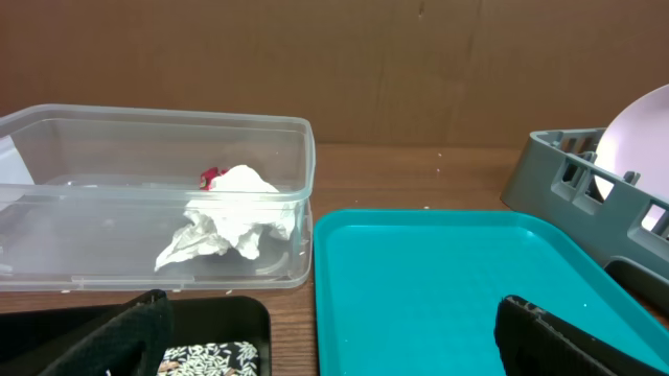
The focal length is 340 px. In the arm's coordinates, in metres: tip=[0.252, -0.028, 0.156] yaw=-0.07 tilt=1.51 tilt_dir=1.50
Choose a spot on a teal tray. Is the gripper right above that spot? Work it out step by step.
Teal tray: pixel (419, 269)
Where the gripper would land: below the picture
Error right in the picture ≈ 0.102 m
Error up in the picture ≈ 0.198 m
Picture right, in the arm's axes = (cos(yaw), sin(yaw)) = (cos(-0.07), sin(-0.07)) = (0.998, -0.070)
Picture up, in the arm's axes = (-sin(yaw), cos(yaw)) = (0.070, 0.998)
Move = error right × picture right + error up × picture up = 0.102 × (0.998, -0.070) + 0.198 × (0.070, 0.998) = (0.116, 0.190) m
New position = tip + move = (0.252, -0.028) + (0.116, 0.190) = (0.368, 0.162) m
Length of the move = √(0.116² + 0.190²) = 0.223 m
Lined up (within 0.02 m)? 0.223 ≥ 0.02, so no
